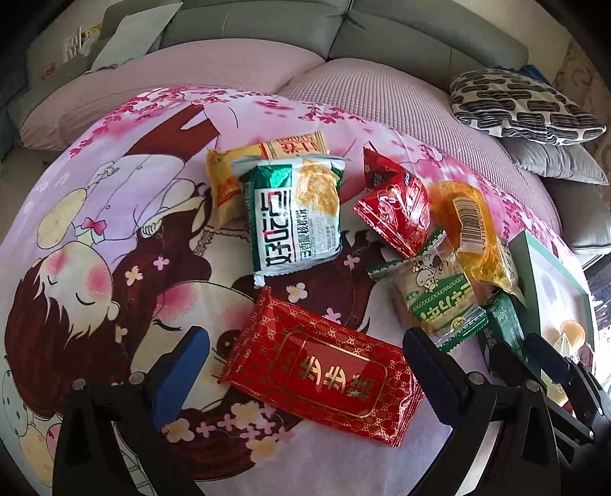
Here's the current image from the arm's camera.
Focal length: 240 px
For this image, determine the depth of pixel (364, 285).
~15.0 centimetres
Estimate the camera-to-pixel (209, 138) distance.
~18.5 centimetres
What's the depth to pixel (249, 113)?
~22.2 centimetres
